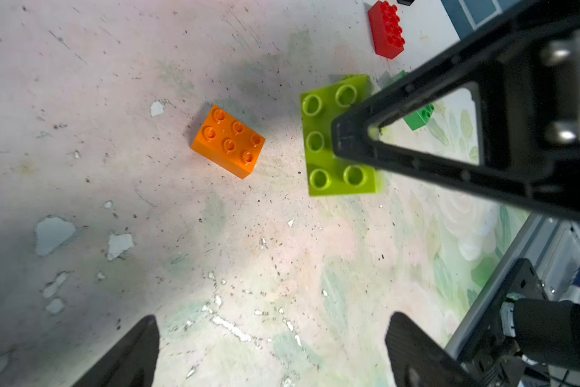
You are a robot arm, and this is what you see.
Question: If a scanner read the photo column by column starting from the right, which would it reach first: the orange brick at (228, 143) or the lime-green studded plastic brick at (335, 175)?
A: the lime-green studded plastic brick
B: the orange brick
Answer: A

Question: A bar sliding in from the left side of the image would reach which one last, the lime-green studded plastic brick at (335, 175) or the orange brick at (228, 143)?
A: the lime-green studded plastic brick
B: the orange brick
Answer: A

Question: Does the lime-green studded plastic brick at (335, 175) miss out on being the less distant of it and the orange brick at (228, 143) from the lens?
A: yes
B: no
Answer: B

